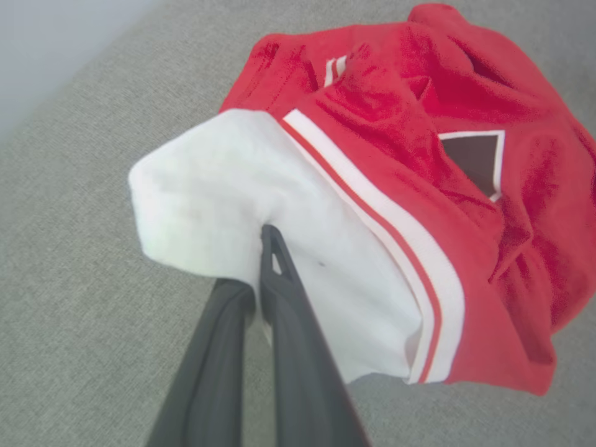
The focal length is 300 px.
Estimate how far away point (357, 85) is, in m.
0.145
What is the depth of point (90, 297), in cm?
18.0
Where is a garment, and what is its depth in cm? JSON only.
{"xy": [410, 107], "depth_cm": 14.3}
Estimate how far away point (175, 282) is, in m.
0.179
